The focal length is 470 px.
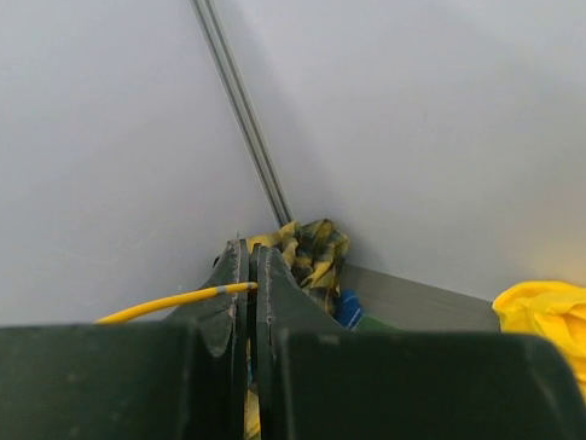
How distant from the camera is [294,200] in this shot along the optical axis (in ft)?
3.54

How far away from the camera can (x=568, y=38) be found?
560mm

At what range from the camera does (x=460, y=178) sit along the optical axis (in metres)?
0.77

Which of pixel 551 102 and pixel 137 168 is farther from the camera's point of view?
pixel 137 168

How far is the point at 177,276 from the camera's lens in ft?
3.06

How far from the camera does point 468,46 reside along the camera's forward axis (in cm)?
63.3

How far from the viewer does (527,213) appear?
735 mm

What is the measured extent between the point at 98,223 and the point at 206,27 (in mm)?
417

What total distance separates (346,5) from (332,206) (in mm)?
424

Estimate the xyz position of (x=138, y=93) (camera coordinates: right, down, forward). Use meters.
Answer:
(-0.270, -0.220, 0.802)

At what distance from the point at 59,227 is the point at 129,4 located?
389 mm

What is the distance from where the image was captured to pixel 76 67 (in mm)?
714

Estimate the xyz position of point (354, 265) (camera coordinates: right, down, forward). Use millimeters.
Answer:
(139, 102, 1091)

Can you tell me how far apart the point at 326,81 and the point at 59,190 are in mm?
478

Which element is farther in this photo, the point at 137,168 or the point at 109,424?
the point at 137,168

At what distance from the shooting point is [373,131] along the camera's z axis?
0.82 meters

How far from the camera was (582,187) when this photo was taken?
0.66 meters

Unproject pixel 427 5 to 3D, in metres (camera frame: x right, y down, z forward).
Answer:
(0.180, -0.288, 0.632)

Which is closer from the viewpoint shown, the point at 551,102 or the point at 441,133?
the point at 551,102

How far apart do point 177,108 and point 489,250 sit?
0.61 meters

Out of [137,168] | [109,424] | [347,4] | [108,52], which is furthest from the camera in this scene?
[137,168]

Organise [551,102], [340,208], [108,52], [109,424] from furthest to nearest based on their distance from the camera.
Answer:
[340,208] > [108,52] > [551,102] > [109,424]

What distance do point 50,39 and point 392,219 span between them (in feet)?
2.18
